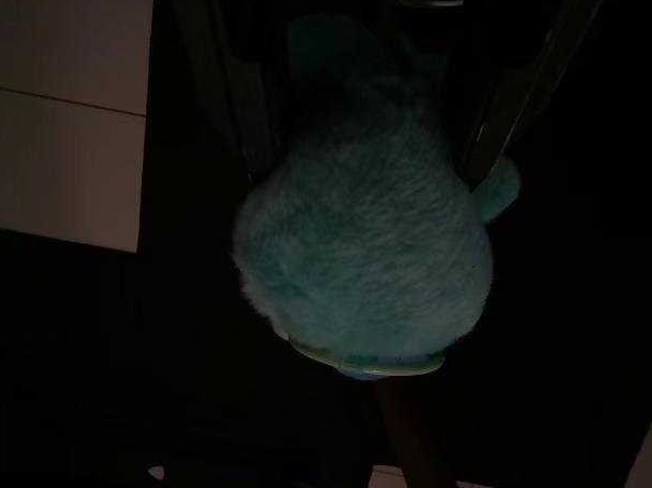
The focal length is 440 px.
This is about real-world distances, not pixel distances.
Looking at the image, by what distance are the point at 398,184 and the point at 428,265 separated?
0.017 meters

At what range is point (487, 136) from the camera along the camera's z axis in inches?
2.94

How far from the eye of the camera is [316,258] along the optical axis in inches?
3.16

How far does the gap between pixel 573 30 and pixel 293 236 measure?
0.054 m

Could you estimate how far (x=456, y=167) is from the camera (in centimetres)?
8.2

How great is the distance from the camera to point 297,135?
83 mm

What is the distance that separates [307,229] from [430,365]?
5.6 centimetres

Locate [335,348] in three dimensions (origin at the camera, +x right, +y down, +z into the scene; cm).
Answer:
(0.2, 2.3, 9.6)

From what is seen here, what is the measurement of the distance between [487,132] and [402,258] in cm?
2.6

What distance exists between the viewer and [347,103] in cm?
8.1

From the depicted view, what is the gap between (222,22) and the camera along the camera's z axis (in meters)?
0.062

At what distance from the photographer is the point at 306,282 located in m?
0.084

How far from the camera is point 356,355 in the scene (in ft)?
0.322

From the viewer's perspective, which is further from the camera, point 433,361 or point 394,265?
point 433,361

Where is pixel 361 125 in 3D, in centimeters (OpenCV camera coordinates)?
(0.6, -2.1, 7.8)

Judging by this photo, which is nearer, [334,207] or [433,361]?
[334,207]

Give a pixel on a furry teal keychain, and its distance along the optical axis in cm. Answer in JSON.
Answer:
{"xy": [363, 261], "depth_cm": 7.8}
